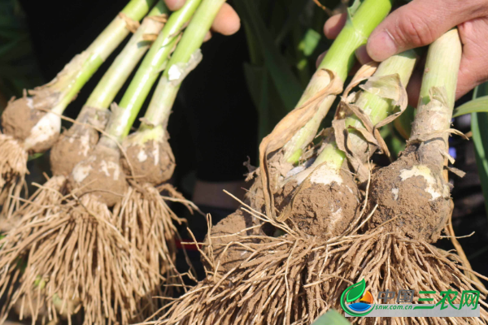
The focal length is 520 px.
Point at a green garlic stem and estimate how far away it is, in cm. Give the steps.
Location: (441, 106)
Edges: (426, 162), (450, 30)
Apparent size = √((450 - 426)² + (162 - 30)²) = 134 px
True size ≈ 8.0 cm
Depth = focal length × true size / apparent size = 520 × 8.0 / 134 = 31.0 cm
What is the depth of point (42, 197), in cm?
37.9
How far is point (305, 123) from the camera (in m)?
0.32
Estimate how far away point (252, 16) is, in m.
0.43
